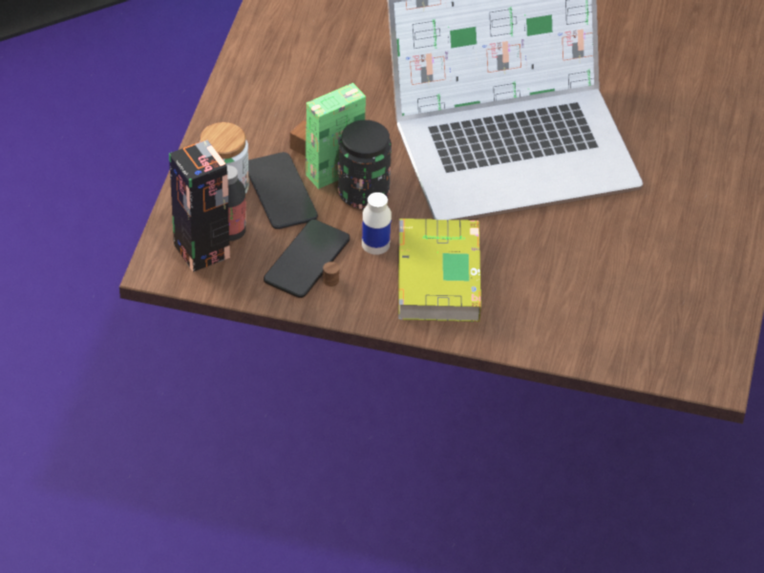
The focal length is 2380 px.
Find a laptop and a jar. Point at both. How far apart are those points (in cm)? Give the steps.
Laptop: pixel (504, 105), depth ~ 400.4 cm
Jar: pixel (364, 162), depth ~ 376.3 cm
Offset in the image plane ~ 25.8 cm
Depth offset = 400.4 - 376.3 = 24.1 cm
Distance = sqrt(offset in the image plane**2 + depth offset**2) = sqrt(25.8**2 + 24.1**2) = 35.3 cm
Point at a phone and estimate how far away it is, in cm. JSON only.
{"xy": [307, 258], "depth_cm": 375.9}
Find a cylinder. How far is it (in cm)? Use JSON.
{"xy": [330, 274], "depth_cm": 371.1}
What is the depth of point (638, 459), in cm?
439.0
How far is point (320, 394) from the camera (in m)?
4.473
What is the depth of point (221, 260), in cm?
375.9
